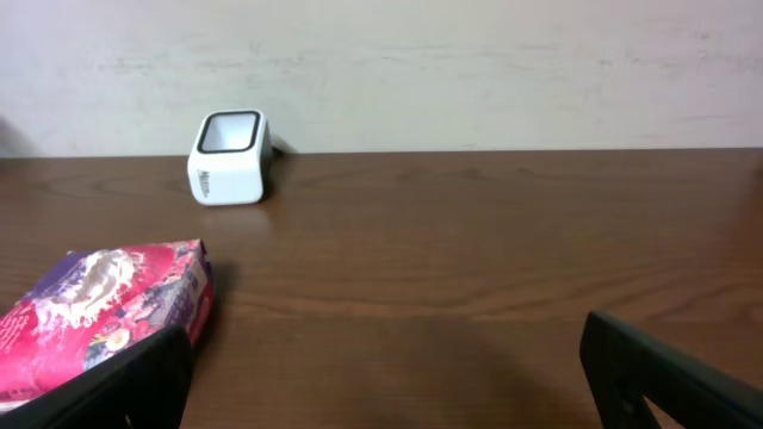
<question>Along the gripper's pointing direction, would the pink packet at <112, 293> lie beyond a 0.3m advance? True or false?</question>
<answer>False.</answer>
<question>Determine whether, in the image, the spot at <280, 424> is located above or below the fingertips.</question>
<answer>Below.</answer>
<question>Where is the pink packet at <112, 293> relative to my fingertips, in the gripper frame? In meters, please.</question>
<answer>left by 0.181, down by 0.087, forward by 0.141</answer>
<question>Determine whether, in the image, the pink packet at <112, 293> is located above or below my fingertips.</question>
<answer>Above.</answer>
